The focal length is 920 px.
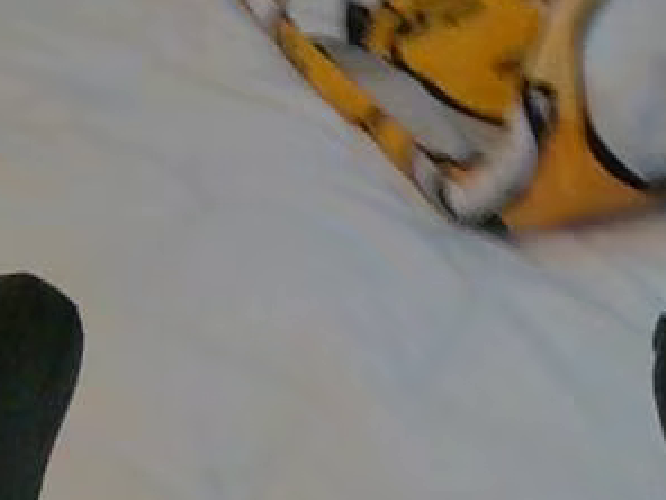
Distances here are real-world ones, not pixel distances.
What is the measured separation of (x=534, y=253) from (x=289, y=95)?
0.482ft

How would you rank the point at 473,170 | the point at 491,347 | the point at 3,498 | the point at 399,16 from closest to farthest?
the point at 3,498, the point at 491,347, the point at 473,170, the point at 399,16

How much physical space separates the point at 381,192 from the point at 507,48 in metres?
0.110

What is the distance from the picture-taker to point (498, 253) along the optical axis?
35.9 cm

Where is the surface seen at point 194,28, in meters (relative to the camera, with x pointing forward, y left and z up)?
(0.483, 0.073, 0.117)

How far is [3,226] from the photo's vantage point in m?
0.378

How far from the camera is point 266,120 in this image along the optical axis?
0.425m

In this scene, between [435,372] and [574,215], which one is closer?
[435,372]

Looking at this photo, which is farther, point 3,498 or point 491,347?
point 491,347

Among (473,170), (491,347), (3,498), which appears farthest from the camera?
(473,170)

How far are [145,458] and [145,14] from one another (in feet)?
0.923

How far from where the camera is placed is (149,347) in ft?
1.083

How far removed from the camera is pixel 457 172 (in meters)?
0.375

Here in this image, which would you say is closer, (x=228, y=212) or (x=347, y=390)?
(x=347, y=390)

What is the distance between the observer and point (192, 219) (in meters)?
0.379

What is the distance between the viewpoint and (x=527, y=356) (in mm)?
324

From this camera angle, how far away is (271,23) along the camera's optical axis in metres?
0.474

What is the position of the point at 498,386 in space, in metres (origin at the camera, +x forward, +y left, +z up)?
(0.316, -0.056, -0.047)

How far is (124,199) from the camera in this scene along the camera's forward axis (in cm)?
38.8

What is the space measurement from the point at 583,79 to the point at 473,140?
5.4 centimetres

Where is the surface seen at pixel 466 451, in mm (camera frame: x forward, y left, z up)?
(298, -43, -65)

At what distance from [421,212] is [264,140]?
84 mm
